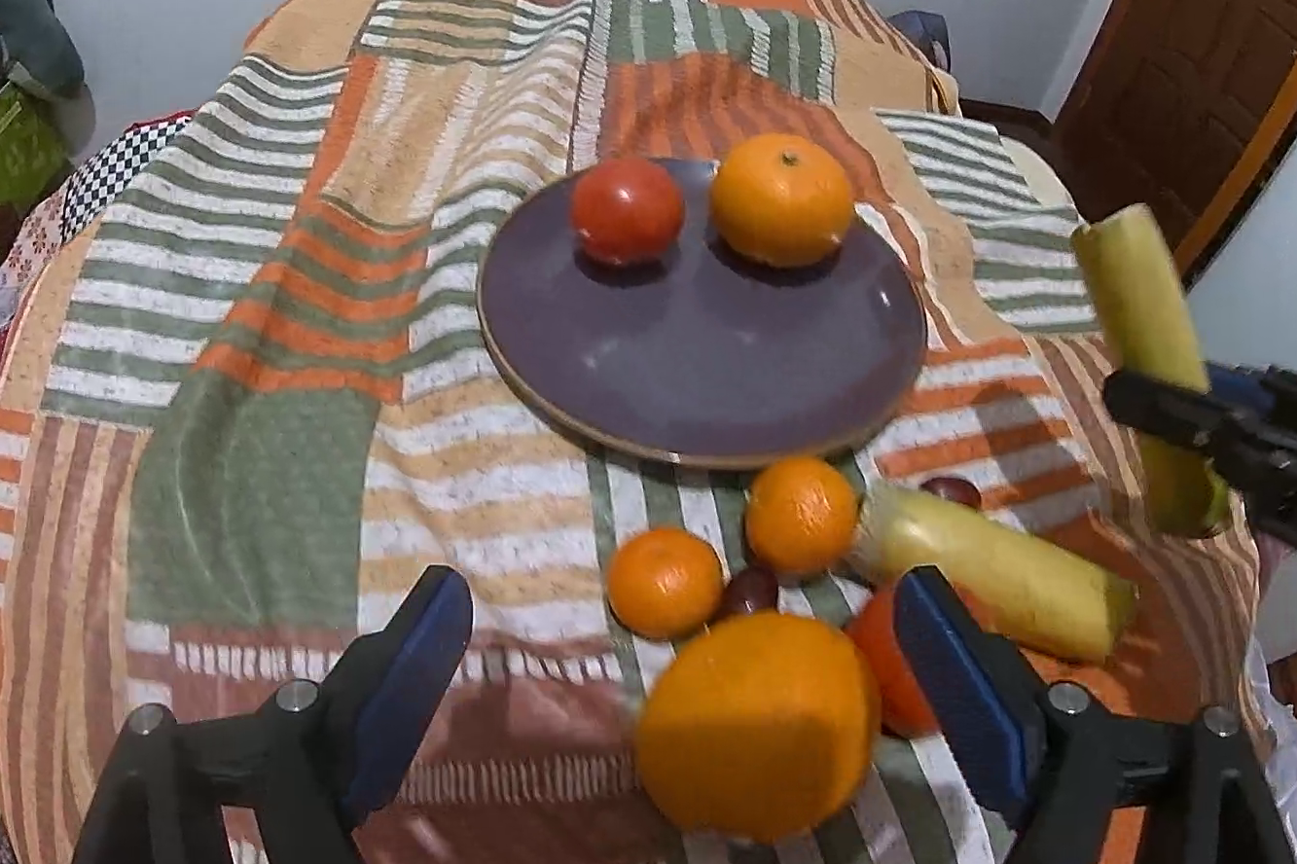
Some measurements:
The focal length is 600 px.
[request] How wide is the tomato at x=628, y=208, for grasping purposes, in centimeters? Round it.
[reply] 5 centimeters.
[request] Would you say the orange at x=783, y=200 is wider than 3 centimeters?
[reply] Yes.
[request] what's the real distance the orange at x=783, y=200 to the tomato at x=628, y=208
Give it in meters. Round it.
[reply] 0.07 meters.
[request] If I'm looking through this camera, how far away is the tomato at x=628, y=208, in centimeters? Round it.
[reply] 23 centimeters.
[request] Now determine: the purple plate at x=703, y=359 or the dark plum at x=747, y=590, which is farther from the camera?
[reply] The purple plate.
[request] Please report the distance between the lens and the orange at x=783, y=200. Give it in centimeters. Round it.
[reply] 24 centimeters.
